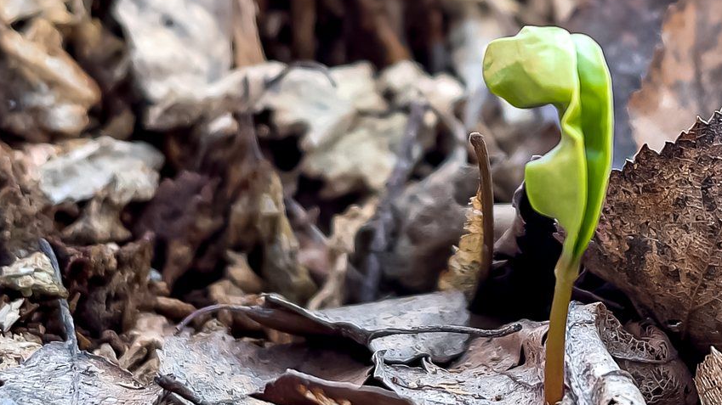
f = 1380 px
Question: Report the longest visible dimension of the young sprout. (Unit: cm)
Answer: 3.1 centimetres.

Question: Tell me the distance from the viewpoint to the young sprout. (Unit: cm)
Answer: 11.5 centimetres.

